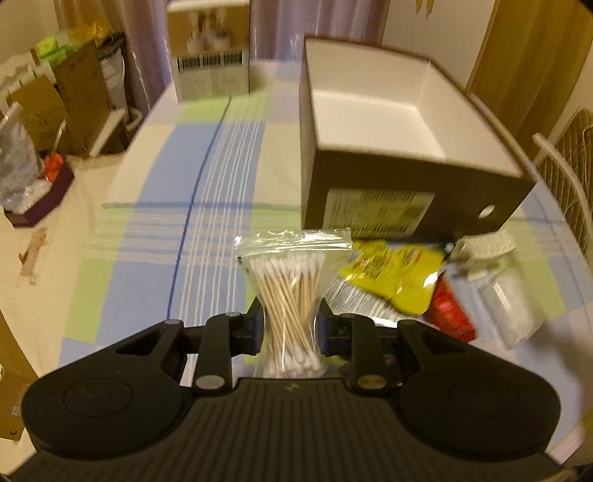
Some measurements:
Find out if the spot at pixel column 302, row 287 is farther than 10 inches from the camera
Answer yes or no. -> no
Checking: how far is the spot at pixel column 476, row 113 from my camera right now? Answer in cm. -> about 28.5 centimetres
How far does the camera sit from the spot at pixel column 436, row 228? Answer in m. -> about 0.261 metres
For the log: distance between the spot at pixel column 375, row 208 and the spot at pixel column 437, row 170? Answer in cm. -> about 6.5 centimetres
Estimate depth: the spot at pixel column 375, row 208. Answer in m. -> about 0.235 metres
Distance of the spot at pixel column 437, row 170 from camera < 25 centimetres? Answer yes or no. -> yes
